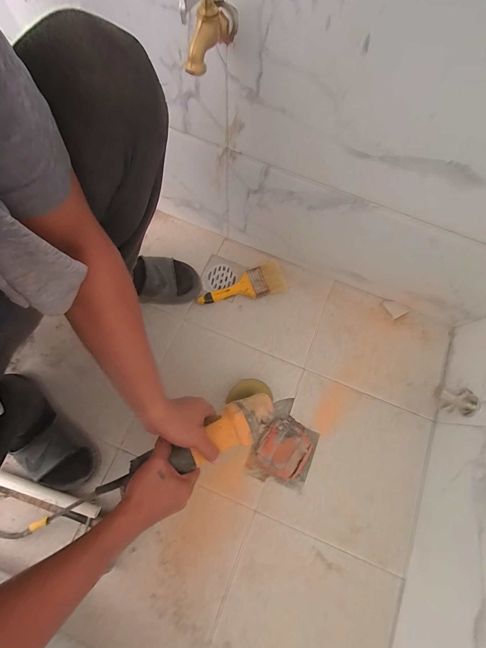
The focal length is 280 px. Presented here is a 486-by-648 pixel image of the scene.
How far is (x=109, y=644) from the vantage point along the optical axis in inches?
18.43

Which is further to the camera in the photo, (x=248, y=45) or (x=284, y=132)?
(x=284, y=132)

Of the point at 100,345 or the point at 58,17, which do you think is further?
the point at 100,345

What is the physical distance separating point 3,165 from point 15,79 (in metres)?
0.064

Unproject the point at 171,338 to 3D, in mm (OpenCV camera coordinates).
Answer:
(-164, 34, 632)

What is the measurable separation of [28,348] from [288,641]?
2.486 feet

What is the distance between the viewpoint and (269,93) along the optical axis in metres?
0.357

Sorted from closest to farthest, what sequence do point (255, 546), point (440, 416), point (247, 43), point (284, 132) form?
point (247, 43), point (284, 132), point (255, 546), point (440, 416)

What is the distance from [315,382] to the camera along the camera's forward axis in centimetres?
61.4

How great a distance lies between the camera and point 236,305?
0.655 meters

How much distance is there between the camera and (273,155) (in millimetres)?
435

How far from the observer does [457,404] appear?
544 mm

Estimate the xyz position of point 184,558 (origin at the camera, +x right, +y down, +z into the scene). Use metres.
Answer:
(-0.109, 0.439, 0.516)

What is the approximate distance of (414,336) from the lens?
2.120 ft

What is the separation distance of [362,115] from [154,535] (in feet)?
2.502

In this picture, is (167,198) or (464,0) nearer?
(464,0)

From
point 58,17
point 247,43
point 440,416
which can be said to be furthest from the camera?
point 440,416

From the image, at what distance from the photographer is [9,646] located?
0.229 m

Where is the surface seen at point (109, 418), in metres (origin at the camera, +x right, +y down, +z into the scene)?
(-0.278, 0.198, 0.574)

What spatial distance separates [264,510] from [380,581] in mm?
241

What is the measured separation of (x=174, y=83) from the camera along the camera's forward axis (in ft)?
1.298

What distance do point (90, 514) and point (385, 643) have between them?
570 millimetres

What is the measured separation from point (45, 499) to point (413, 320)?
84.9cm
